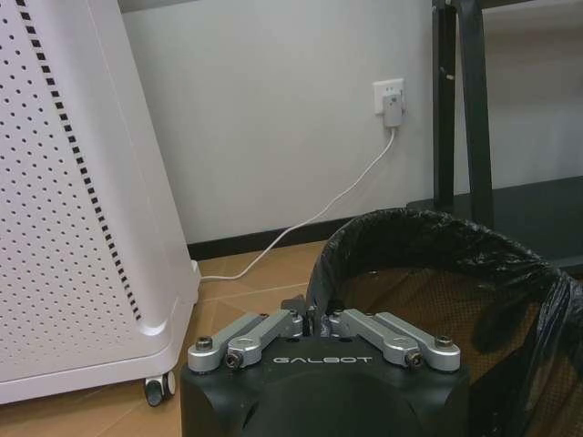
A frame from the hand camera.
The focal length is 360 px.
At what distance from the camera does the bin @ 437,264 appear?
283 mm

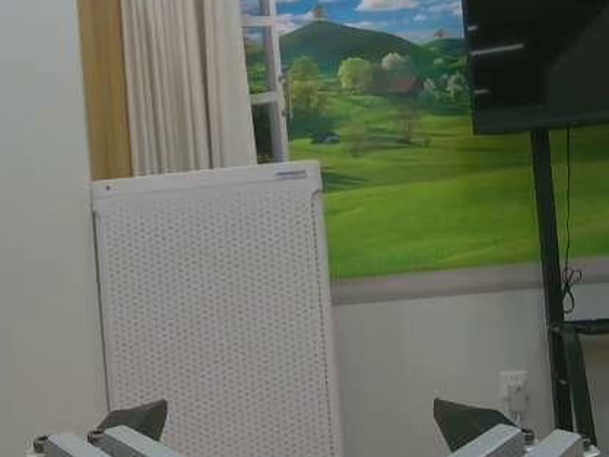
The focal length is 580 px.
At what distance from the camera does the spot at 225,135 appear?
1787 mm

